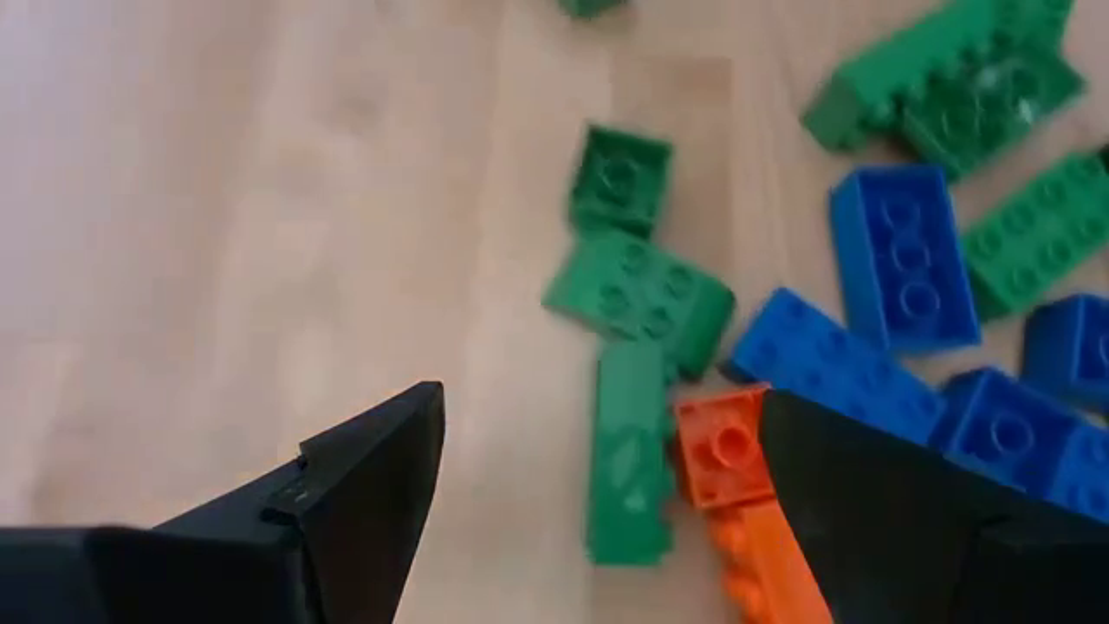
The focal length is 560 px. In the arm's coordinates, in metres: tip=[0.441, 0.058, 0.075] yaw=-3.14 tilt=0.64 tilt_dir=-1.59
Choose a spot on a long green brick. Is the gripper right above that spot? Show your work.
Long green brick: pixel (628, 455)
Spot straight below the gripper: (590, 439)
Error right in the picture ≈ 0.010 m
Error up in the picture ≈ -0.005 m
Picture right, in the arm's axes = (cos(yaw), sin(yaw)) = (cos(-3.14), sin(-3.14)) = (-1.000, -0.002)
Picture up, in the arm's axes = (-sin(yaw), cos(yaw)) = (0.002, -1.000)
Move = error right · picture right + error up · picture up = 0.010 · (-1.000, -0.002) + (-0.005) · (0.002, -1.000) = (-0.010, 0.005) m
New position = tip + move = (0.441, 0.058) + (-0.010, 0.005) = (0.431, 0.063) m
Distance to move = √((-0.010)² + 0.005²) = 0.011 m
Lined up (within 0.02 m)? 0.011 < 0.02, so yes
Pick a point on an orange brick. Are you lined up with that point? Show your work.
Orange brick: pixel (737, 477)
Spot straight below the gripper: (590, 439)
Error right in the picture ≈ 0.044 m
Error up in the picture ≈ -0.011 m
Picture right, in the arm's axes = (cos(yaw), sin(yaw)) = (cos(-3.14), sin(-3.14)) = (-1.000, -0.002)
Picture up, in the arm's axes = (-sin(yaw), cos(yaw)) = (0.002, -1.000)
Move = error right · picture right + error up · picture up = 0.044 · (-1.000, -0.002) + (-0.011) · (0.002, -1.000) = (-0.044, 0.011) m
New position = tip + move = (0.441, 0.058) + (-0.044, 0.011) = (0.397, 0.069) m
Distance to move = √((-0.044)² + 0.011²) = 0.045 m
Lined up (within 0.02 m)? 0.045 ≥ 0.02, so no
